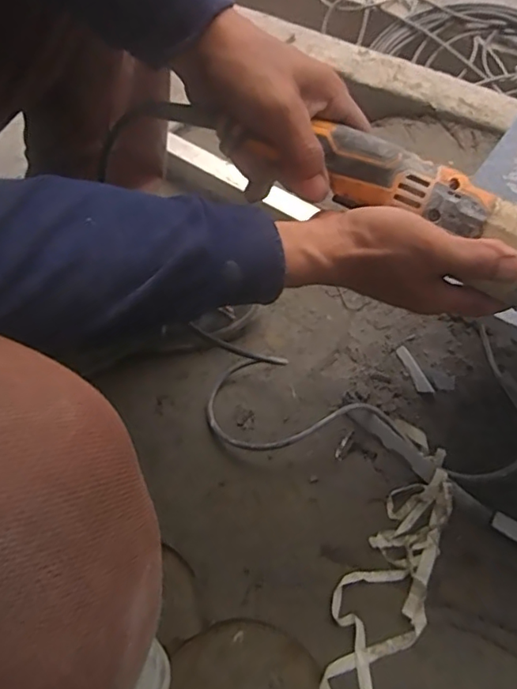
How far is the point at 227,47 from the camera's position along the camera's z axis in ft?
1.135

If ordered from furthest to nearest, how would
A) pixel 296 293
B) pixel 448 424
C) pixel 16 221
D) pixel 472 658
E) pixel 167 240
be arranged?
pixel 296 293 → pixel 448 424 → pixel 472 658 → pixel 167 240 → pixel 16 221

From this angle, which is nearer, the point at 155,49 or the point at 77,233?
the point at 77,233

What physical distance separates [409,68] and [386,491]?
0.861 meters

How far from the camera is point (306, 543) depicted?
554mm

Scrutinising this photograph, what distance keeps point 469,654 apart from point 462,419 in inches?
9.81

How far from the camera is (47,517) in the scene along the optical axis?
11.8 cm

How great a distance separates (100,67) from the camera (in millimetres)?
483

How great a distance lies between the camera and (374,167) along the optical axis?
37.9cm

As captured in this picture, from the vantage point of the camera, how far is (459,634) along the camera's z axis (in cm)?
51.4

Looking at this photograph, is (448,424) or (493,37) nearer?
(448,424)

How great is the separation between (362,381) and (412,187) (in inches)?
13.49

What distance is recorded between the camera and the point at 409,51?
125.7cm

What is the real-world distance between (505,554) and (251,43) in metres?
0.521

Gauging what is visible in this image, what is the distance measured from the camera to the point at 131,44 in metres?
0.379

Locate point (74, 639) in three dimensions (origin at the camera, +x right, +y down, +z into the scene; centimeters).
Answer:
(-3.9, 6.3, 11.8)

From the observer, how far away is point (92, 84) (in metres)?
0.494

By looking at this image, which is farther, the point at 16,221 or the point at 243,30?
the point at 243,30

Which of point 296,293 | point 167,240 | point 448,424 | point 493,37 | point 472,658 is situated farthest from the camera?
point 493,37

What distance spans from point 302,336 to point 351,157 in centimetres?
36.9

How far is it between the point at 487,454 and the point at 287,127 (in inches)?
17.43

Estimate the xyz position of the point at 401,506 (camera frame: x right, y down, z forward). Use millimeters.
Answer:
(154, 175, 587)

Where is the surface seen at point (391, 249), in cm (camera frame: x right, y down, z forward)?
(8.5, -6.1, 34.9)
